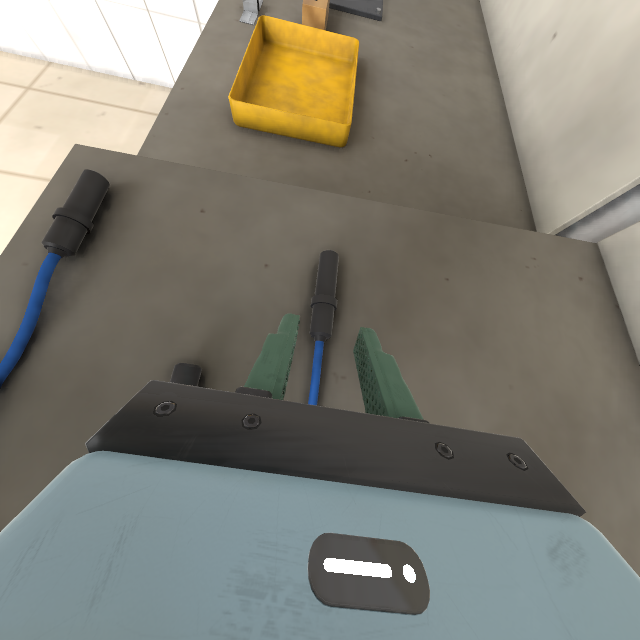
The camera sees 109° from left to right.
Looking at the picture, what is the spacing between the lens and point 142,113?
4.316 ft

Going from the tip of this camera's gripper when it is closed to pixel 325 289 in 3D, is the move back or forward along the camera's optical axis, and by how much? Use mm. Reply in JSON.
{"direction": "forward", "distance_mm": 40}

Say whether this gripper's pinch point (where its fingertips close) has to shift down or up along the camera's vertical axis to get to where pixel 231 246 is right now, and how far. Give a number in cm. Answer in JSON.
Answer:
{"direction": "up", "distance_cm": 8.0}

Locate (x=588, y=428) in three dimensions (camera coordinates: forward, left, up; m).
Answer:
(0.205, -0.244, -0.099)

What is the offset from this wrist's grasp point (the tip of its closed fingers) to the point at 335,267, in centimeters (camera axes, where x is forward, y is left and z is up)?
(5.1, -0.9, 5.7)

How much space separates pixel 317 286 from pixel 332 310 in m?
0.03

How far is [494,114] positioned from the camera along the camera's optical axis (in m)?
0.45

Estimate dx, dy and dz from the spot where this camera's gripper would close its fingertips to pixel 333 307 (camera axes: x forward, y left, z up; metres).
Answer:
(0.040, -0.007, 0.020)

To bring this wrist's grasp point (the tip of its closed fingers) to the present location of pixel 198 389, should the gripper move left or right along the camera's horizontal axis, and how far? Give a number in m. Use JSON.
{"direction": "left", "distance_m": 0.038}

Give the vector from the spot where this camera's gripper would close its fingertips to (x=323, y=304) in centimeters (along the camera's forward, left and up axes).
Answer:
(3.6, 0.2, 2.2)

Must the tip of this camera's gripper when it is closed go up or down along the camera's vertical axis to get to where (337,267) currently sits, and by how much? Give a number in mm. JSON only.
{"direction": "up", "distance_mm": 58}

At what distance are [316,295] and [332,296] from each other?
14 mm

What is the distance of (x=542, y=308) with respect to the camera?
0.24 meters

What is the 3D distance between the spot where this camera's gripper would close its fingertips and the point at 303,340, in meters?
0.05

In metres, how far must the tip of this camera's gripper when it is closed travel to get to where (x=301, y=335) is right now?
0.05

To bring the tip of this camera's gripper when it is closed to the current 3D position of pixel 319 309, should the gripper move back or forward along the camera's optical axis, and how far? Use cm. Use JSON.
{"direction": "forward", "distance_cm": 3.5}

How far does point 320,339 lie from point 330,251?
8.2 centimetres

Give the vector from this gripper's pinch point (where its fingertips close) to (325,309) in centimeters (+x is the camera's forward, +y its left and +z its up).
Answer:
(3.4, 0.0, 1.8)

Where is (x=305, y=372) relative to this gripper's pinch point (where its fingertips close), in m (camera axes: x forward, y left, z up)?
(0.037, 0.017, -0.035)

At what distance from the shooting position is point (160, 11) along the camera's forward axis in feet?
3.68
